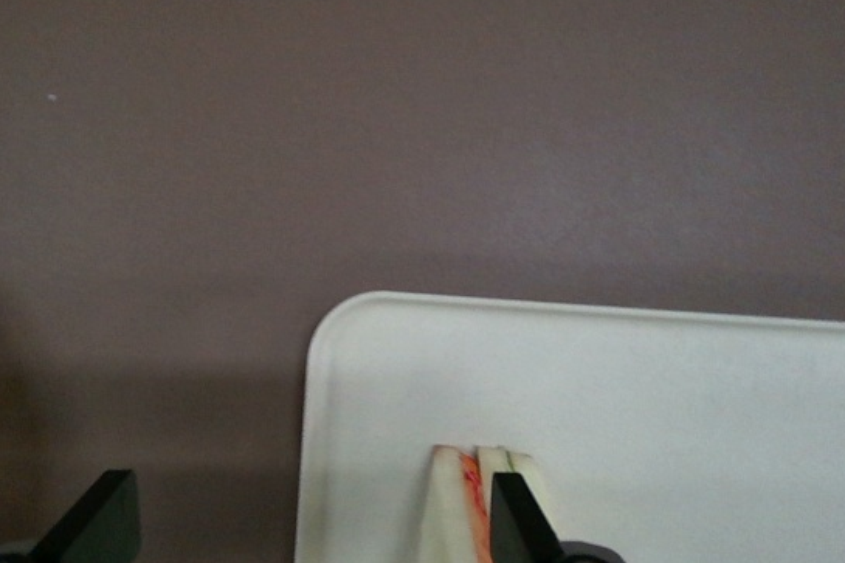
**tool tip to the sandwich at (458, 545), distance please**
9.2 centimetres

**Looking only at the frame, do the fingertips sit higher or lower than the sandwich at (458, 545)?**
higher

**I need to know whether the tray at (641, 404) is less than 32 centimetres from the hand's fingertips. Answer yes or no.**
yes

